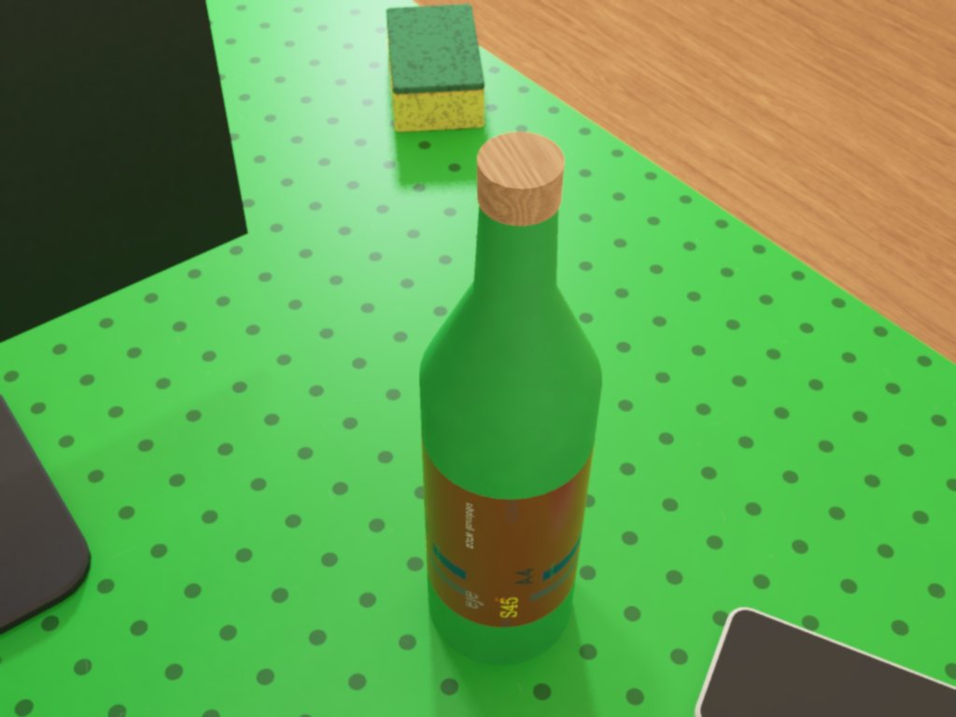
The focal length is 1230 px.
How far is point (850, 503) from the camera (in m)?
0.692
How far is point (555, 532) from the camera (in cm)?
54.4
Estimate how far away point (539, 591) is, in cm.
57.7
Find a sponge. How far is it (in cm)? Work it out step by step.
Pixel: (435, 67)
Edges: (389, 70), (481, 64)
Size in the image = sqrt((481 - 389)**2 + (70 - 64)**2) = 92 px
Actual size ~ 6.6 cm
Depth = focal length * actual size / size in the image = 1230 * 6.6 / 92 = 88.2 cm
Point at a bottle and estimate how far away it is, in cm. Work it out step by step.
Pixel: (508, 423)
Edges: (420, 398), (599, 398)
Size in the image = 599 - 420 = 179 px
Actual size ~ 7.3 cm
Depth = focal length * actual size / size in the image = 1230 * 7.3 / 179 = 50.2 cm
